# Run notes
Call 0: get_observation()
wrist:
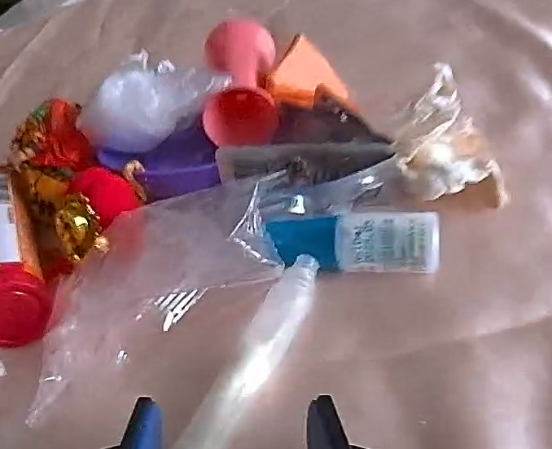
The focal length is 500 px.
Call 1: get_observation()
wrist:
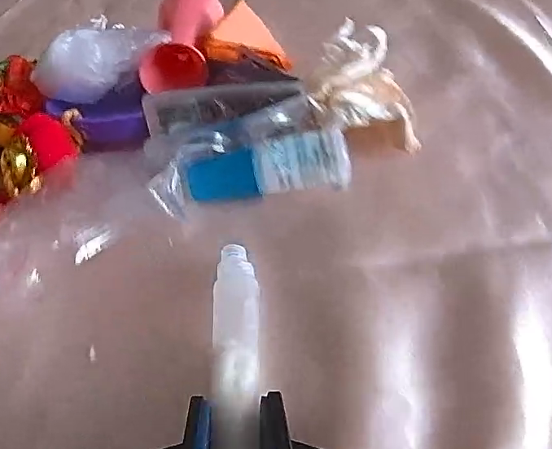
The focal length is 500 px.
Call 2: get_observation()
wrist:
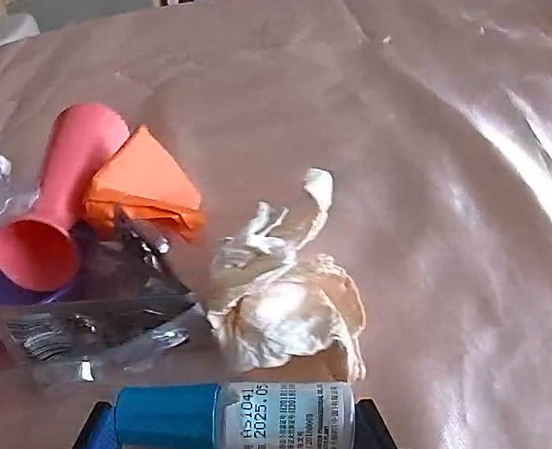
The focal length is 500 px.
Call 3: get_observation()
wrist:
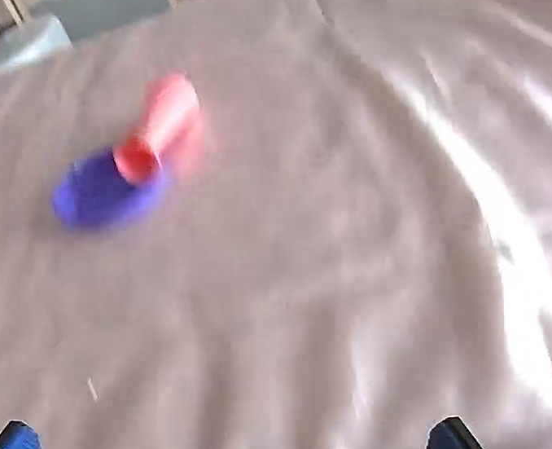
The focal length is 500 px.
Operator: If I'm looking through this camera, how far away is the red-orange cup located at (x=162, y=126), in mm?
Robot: 309 mm
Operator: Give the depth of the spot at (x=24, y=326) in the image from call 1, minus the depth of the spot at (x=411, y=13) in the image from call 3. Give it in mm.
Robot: -262 mm
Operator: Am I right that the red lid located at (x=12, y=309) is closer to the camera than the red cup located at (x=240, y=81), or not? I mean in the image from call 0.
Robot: yes
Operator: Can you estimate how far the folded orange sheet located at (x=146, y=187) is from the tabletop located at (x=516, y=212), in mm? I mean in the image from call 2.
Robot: 138 mm
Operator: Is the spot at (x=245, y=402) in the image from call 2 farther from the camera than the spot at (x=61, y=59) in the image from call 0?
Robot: no
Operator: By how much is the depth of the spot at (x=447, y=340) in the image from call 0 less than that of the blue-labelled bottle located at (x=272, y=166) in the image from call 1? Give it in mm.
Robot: 33 mm
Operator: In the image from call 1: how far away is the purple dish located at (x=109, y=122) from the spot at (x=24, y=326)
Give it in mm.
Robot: 88 mm
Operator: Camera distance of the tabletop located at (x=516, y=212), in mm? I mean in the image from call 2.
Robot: 180 mm
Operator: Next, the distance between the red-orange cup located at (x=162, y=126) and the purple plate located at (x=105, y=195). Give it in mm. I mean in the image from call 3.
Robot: 57 mm
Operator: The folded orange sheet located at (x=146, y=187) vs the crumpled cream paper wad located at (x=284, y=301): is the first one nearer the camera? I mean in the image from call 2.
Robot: no
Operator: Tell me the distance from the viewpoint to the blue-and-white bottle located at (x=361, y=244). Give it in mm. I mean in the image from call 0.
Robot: 158 mm
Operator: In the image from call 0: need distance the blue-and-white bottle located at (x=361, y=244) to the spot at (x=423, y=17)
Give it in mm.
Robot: 207 mm
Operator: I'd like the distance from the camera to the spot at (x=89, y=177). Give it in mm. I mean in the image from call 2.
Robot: 167 mm
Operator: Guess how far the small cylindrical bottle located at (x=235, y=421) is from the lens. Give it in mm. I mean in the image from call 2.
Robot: 106 mm
